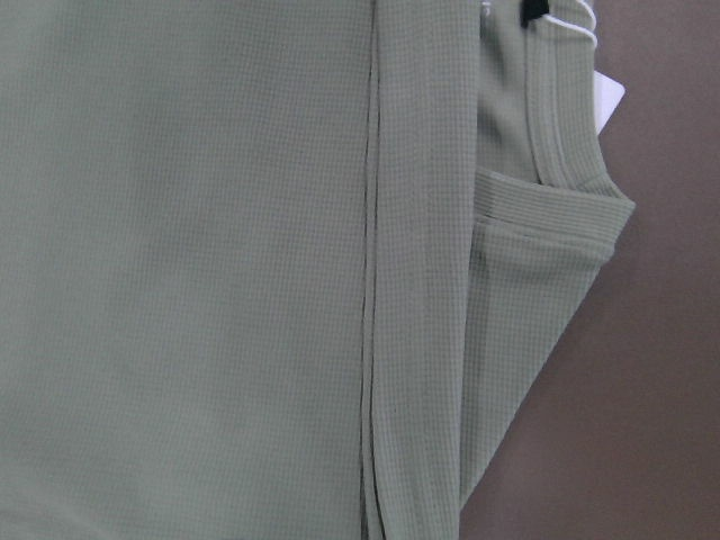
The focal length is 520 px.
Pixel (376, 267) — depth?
about 21 centimetres
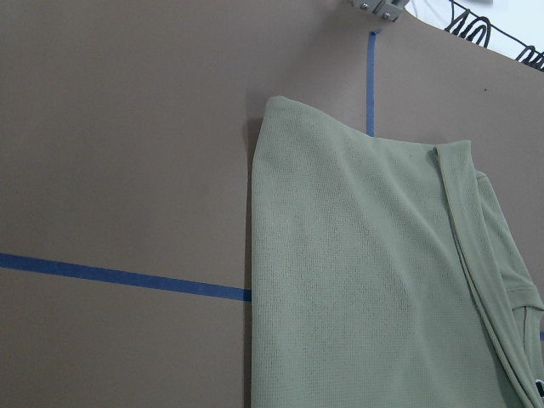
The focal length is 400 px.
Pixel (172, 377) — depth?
about 30 centimetres
